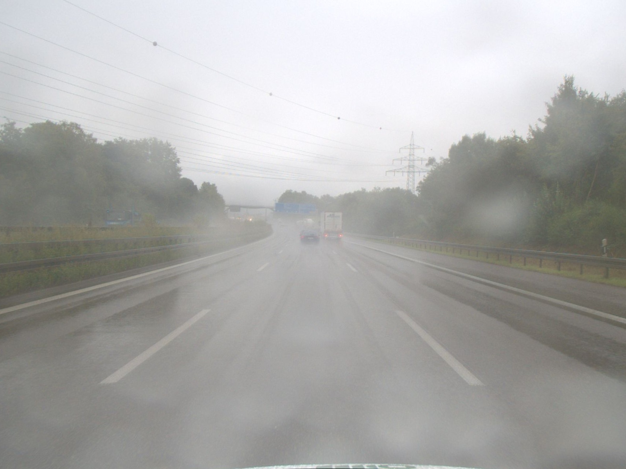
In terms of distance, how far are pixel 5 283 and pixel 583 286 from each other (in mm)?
16846

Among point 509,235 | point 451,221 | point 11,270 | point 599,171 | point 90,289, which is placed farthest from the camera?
point 451,221

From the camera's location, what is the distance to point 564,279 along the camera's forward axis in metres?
20.6

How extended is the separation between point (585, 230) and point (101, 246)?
24.5m

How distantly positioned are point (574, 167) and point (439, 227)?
24045 mm

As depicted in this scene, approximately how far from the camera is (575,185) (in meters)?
40.7

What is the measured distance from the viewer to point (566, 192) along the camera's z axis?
135ft

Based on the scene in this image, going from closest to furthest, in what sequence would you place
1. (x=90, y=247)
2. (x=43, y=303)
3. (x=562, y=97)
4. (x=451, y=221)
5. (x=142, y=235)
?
(x=43, y=303), (x=90, y=247), (x=142, y=235), (x=562, y=97), (x=451, y=221)

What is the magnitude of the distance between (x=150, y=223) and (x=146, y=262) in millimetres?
10760

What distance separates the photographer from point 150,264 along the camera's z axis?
2625 cm

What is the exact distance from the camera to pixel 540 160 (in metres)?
47.9

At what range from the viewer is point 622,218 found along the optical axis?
96.4ft

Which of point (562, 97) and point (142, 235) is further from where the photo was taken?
point (562, 97)

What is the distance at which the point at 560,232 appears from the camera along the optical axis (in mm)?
35662

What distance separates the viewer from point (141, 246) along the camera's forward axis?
26.0 metres

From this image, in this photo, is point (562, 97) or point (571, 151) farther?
point (562, 97)

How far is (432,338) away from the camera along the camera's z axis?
29.2 feet

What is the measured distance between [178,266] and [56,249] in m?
9.16

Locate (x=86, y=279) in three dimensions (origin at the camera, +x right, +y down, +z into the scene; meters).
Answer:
(-6.66, 1.26, 18.79)

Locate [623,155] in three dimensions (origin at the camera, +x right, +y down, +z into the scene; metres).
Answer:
(16.38, -3.96, 32.81)

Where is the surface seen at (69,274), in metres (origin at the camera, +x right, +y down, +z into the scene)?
(-6.61, 1.04, 17.38)

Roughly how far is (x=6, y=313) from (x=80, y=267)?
6.84 metres
